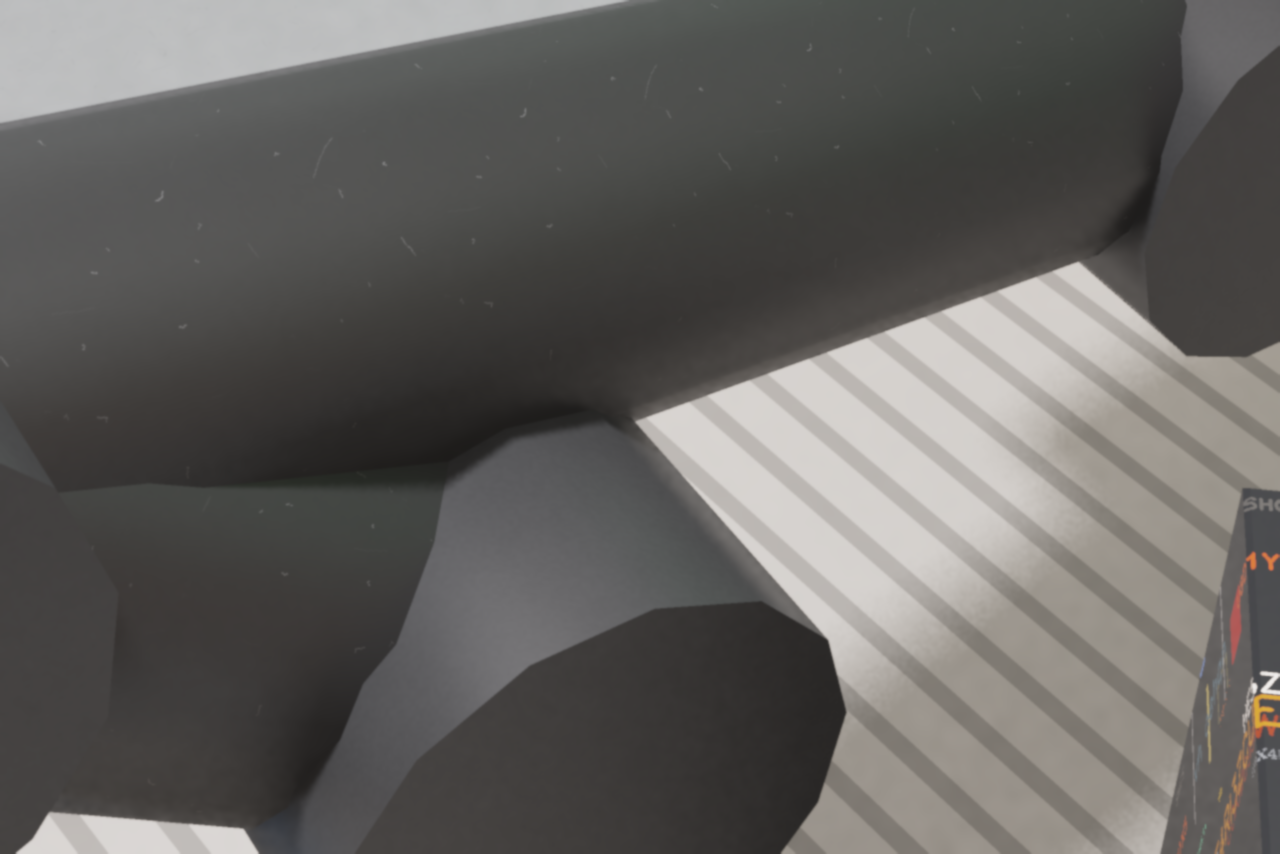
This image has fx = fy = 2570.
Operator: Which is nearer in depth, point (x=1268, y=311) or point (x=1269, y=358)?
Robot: point (x=1268, y=311)
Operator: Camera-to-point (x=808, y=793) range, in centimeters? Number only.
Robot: 35.2
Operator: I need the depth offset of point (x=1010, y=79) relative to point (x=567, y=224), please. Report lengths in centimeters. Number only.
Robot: 6.7
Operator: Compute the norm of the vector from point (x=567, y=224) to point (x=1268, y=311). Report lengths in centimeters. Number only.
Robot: 18.5
